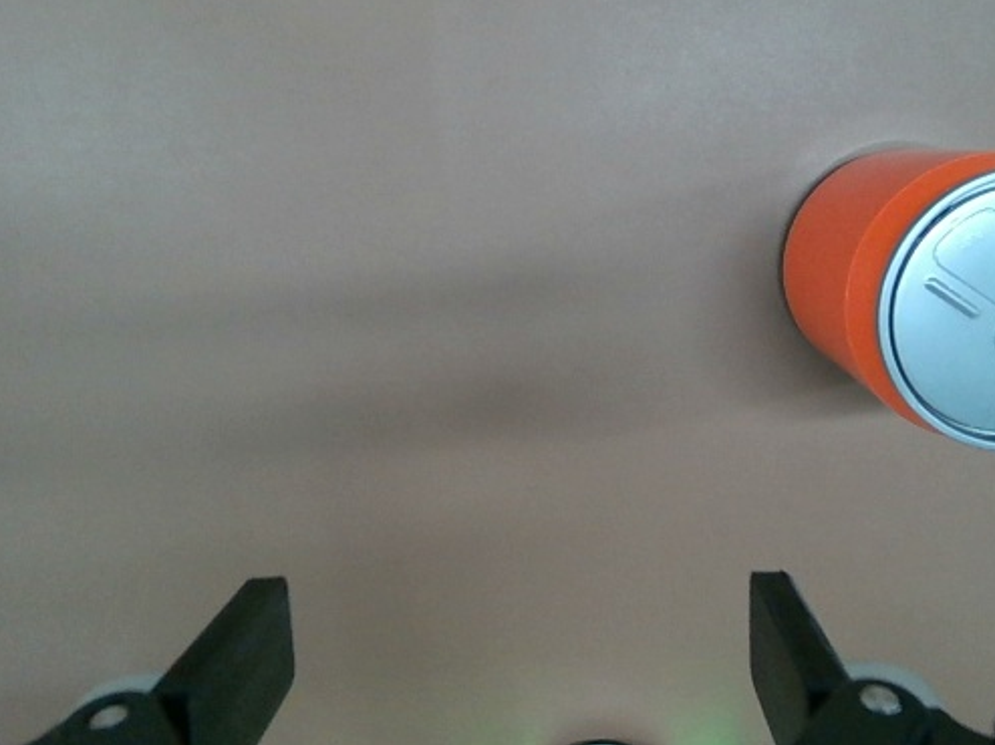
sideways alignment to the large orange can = right 249 millimeters
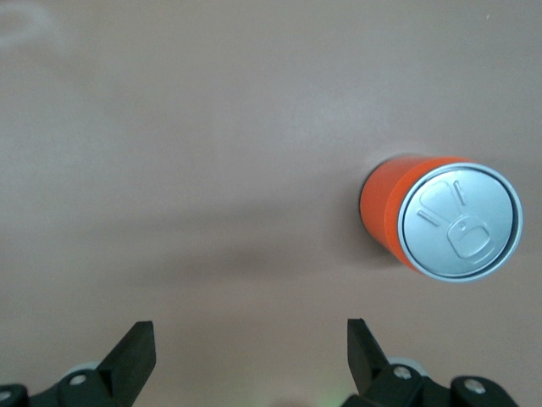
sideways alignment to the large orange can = right 247 millimeters
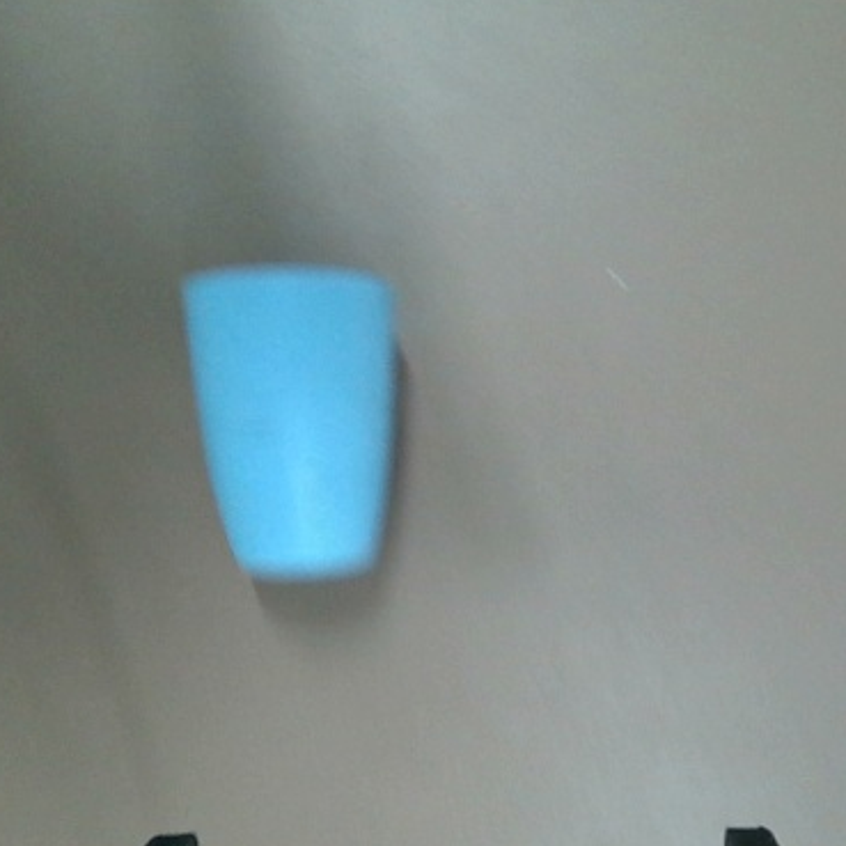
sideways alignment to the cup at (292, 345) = left 64 millimeters
